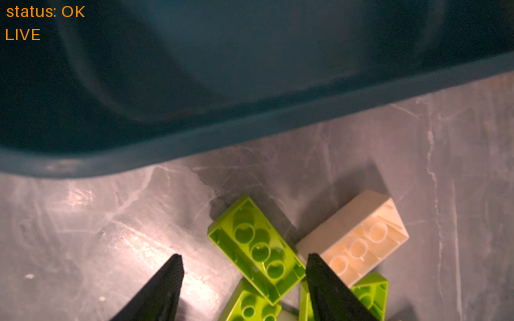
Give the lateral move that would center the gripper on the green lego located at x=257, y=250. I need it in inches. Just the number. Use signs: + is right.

+0.3

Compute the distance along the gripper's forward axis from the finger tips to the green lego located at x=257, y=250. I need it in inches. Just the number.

0.7

